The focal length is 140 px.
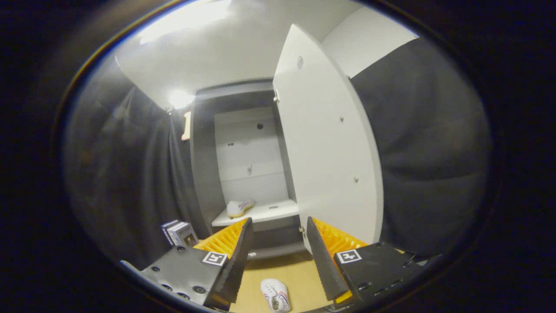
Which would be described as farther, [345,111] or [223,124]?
[223,124]

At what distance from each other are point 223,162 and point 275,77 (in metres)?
0.556

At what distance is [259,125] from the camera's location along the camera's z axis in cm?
79.5

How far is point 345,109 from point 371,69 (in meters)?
1.160

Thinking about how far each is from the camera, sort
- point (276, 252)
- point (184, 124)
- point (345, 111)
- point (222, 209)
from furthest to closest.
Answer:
1. point (184, 124)
2. point (222, 209)
3. point (276, 252)
4. point (345, 111)

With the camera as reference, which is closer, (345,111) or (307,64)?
(345,111)

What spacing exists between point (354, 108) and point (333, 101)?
5.6 cm

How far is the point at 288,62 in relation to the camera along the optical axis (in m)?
0.340

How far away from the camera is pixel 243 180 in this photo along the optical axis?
2.426ft

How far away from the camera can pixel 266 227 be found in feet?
2.391

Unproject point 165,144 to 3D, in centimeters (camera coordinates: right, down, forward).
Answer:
(-93.2, -16.7, 86.0)

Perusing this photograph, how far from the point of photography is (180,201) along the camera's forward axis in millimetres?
833

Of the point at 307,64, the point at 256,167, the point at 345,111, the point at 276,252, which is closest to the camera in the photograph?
the point at 345,111

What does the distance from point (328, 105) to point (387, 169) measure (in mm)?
929

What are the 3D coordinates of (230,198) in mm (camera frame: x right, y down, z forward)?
(-276, 226, 717)

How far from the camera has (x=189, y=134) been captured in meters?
0.934

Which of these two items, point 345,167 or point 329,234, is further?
point 345,167

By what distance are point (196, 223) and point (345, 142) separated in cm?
111.0

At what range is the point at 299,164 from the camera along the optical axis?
0.440 meters

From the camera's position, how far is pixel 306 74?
271 mm

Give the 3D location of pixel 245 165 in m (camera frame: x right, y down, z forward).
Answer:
(-0.195, 0.020, 0.752)

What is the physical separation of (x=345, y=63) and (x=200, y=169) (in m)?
1.674

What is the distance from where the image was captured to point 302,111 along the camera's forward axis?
0.345 metres
